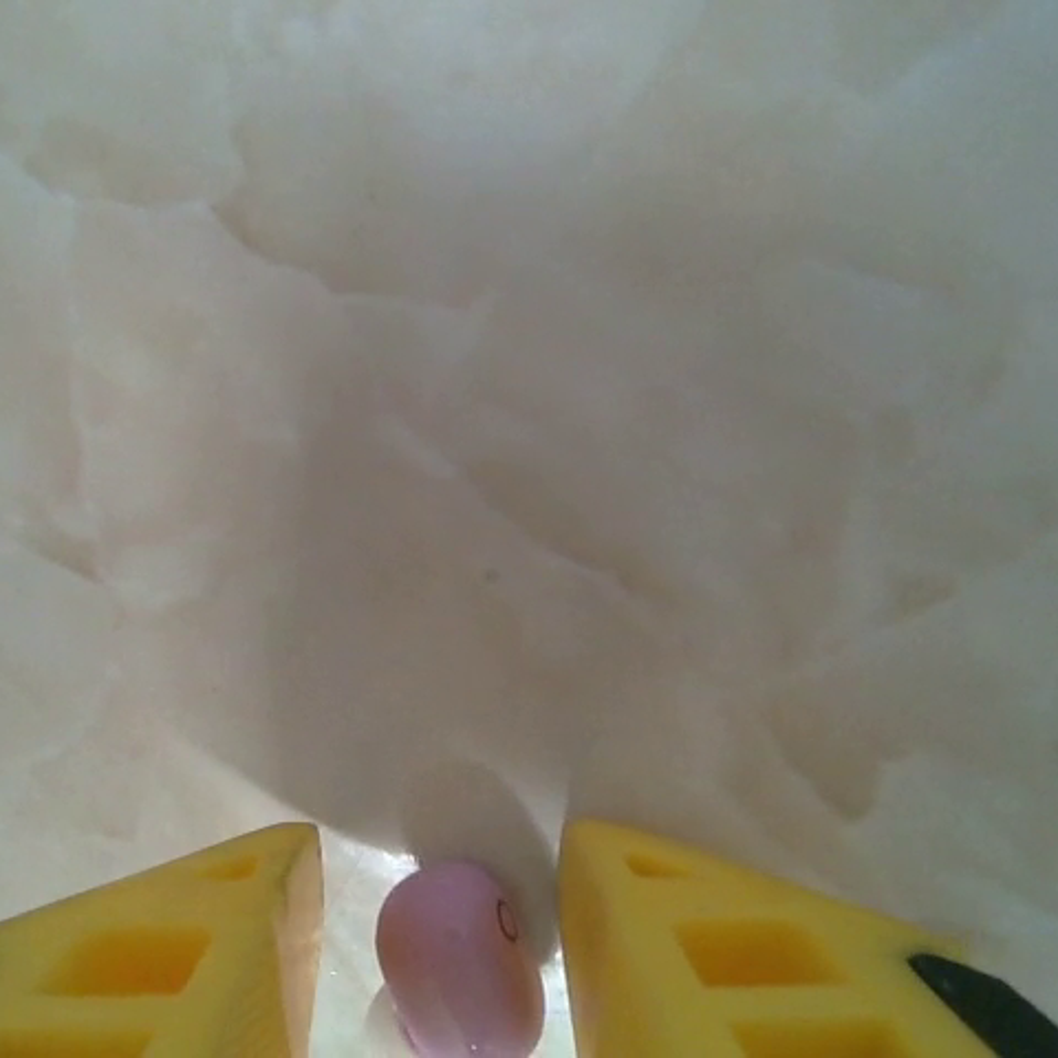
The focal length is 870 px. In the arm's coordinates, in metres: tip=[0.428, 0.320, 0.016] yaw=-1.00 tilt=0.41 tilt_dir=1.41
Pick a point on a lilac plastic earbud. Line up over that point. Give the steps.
Lilac plastic earbud: at (459, 968)
Where the gripper would land: (442, 865)
Gap right in the picture: about 0.004 m
Gap up in the picture: about -0.005 m
Picture right, in the arm's axes = (cos(yaw), sin(yaw)) = (cos(-1.00), sin(-1.00)) = (0.540, -0.841)
Picture up, in the arm's axes = (-sin(yaw), cos(yaw)) = (0.841, 0.540)
Move = gap right * picture right + gap up * picture up = 0.004 * (0.540, -0.841) + (-0.005) * (0.841, 0.540) = (-0.002, -0.006) m
New position = tip + move = (0.428, 0.320) + (-0.002, -0.006) = (0.426, 0.314) m
Distance to move = sqrt((-0.002)^2 + (-0.006)^2) = 0.006 m
Already lined up (within 0.02 m)? 0.006 < 0.02, so yes
